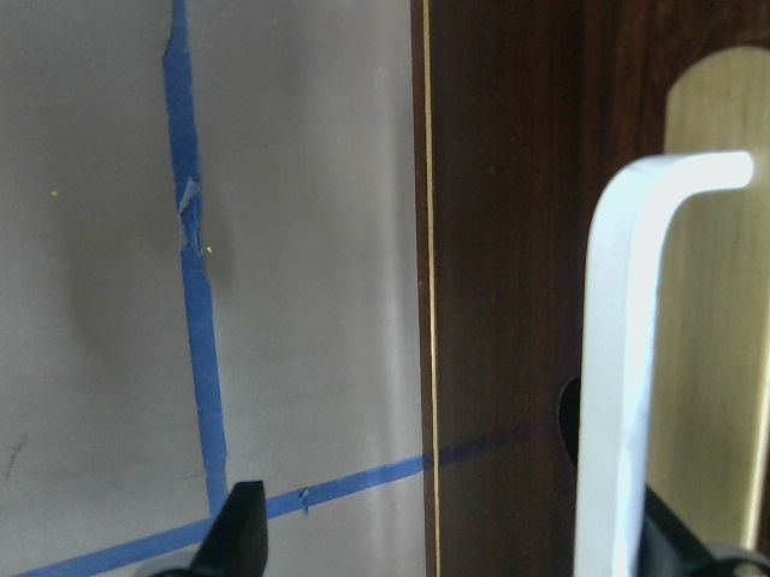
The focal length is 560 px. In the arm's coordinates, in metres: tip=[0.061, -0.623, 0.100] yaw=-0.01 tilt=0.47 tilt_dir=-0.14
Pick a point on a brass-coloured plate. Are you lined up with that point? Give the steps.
Brass-coloured plate: pixel (722, 242)
Going straight down, the gripper lands at: (312, 384)
Offset right in the picture ≈ 0.051 m
Offset up in the picture ≈ 0.072 m
Picture right, in the arm's axes = (cos(yaw), sin(yaw)) = (cos(-0.01), sin(-0.01)) = (1.000, -0.010)
Picture up, in the arm's axes = (-sin(yaw), cos(yaw)) = (0.010, 1.000)
Move = offset right × picture right + offset up × picture up = 0.051 × (1.000, -0.010) + 0.072 × (0.010, 1.000) = (0.052, 0.071) m
New position = tip + move = (0.061, -0.623) + (0.052, 0.071) = (0.113, -0.552) m
Distance to move = √(0.052² + 0.071²) = 0.088 m
Lined up (within 0.02 m)? 0.088 ≥ 0.02, so no
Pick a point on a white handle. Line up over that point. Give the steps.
White handle: pixel (621, 362)
Going straight down, the gripper lands at: (312, 384)
Offset right in the picture ≈ 0.017 m
Offset up in the picture ≈ 0.048 m
Picture right, in the arm's axes = (cos(yaw), sin(yaw)) = (cos(-0.01), sin(-0.01)) = (1.000, -0.010)
Picture up, in the arm's axes = (-sin(yaw), cos(yaw)) = (0.010, 1.000)
Move = offset right × picture right + offset up × picture up = 0.017 × (1.000, -0.010) + 0.048 × (0.010, 1.000) = (0.017, 0.048) m
New position = tip + move = (0.061, -0.623) + (0.017, 0.048) = (0.078, -0.575) m
Distance to move = √(0.017² + 0.048²) = 0.051 m
Already lined up (within 0.02 m)? 0.051 ≥ 0.02, so no
